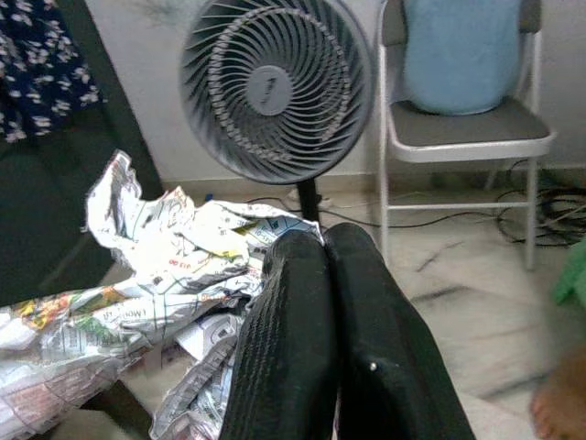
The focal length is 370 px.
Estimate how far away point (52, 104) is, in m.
0.94
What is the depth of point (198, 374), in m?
0.10
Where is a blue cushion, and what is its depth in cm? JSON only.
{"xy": [462, 43], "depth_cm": 89.6}
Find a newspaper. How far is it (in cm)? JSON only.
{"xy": [194, 258], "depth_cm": 11.6}
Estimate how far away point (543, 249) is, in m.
1.02
